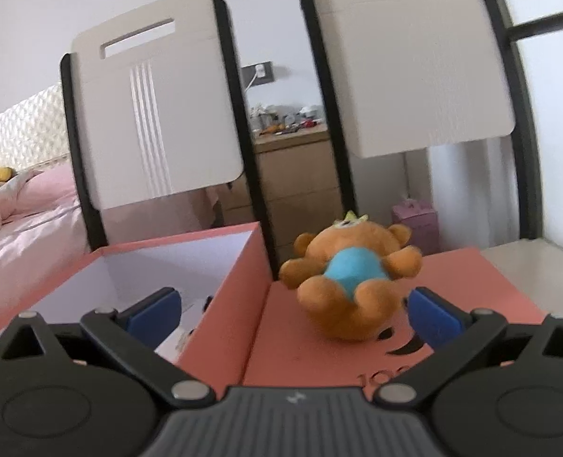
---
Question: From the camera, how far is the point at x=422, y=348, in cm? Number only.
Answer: 29.4

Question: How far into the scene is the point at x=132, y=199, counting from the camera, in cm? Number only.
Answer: 56.5

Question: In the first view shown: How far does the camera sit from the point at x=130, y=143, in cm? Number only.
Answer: 54.4

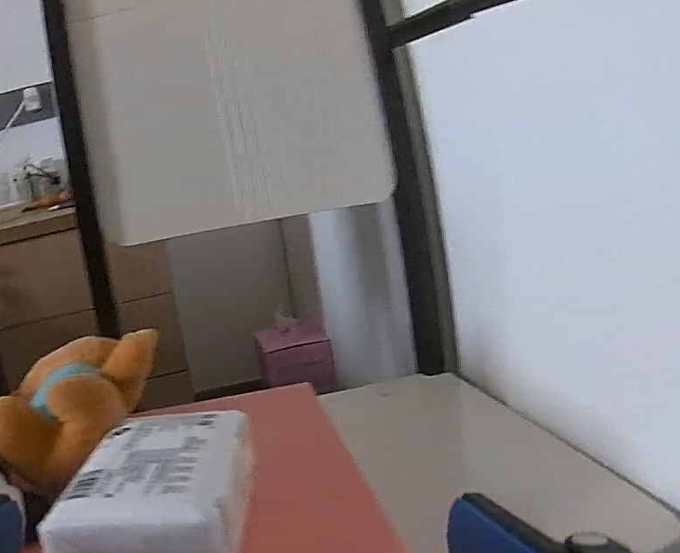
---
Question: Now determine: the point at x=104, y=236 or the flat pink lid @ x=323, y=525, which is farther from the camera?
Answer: point at x=104, y=236

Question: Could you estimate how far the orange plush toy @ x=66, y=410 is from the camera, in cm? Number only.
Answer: 37.1

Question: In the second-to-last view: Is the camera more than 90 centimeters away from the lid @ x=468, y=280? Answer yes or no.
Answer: no

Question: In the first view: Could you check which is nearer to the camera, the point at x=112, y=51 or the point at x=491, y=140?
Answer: point at x=112, y=51

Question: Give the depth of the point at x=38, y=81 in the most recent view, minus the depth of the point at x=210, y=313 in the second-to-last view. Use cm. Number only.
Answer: 107.2

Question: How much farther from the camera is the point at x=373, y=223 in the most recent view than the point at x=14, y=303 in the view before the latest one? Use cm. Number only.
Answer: 55.0

